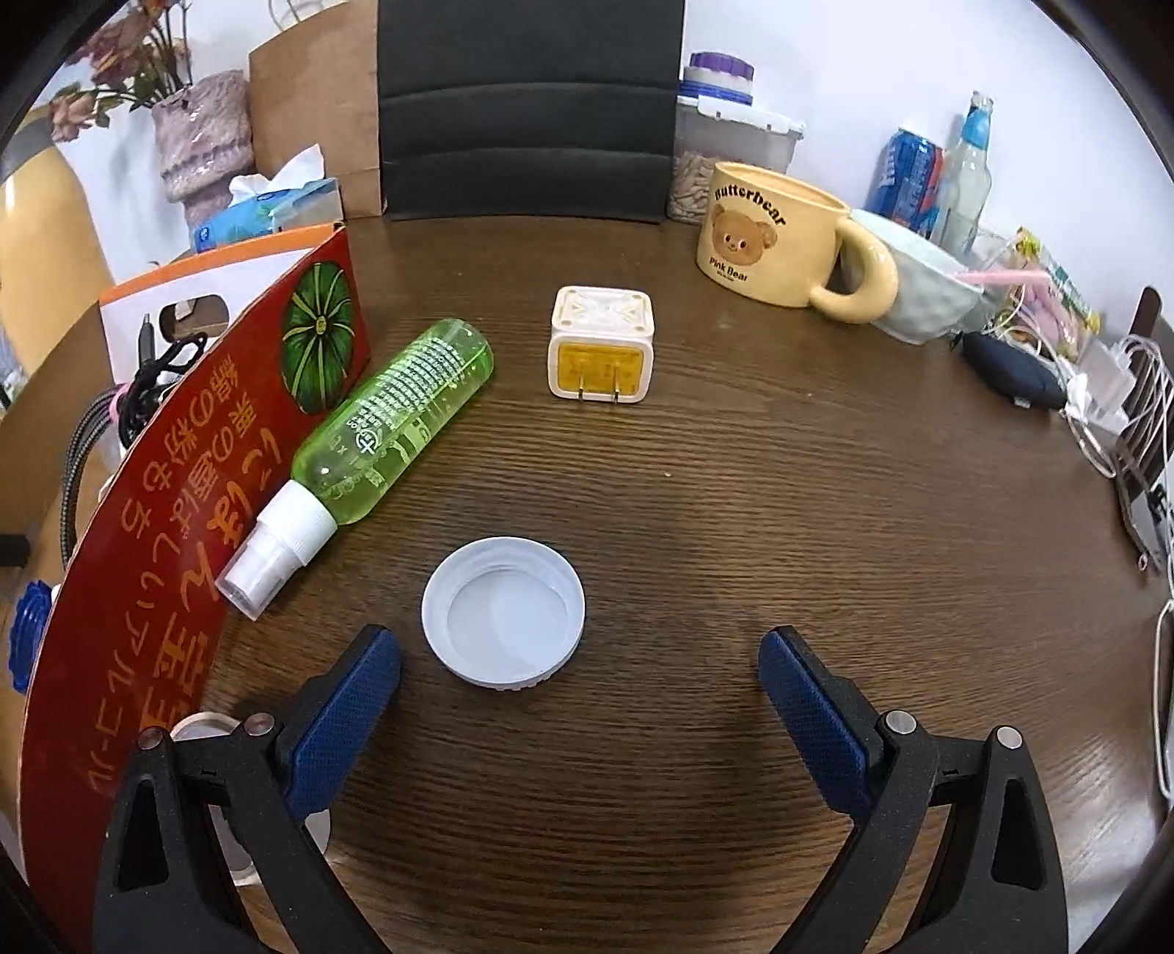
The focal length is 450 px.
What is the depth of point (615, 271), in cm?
26.2
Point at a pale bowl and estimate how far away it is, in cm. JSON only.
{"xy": [924, 293], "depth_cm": 20.3}
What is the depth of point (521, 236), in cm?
29.9
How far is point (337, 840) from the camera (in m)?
0.08
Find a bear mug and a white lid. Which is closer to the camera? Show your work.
Bear mug: at (777, 245), depth ≈ 21.9 cm
White lid: at (503, 610), depth ≈ 11.8 cm
Comparison: 11.8 < 21.9
Answer: white lid
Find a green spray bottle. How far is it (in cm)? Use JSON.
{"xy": [388, 425], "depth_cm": 13.3}
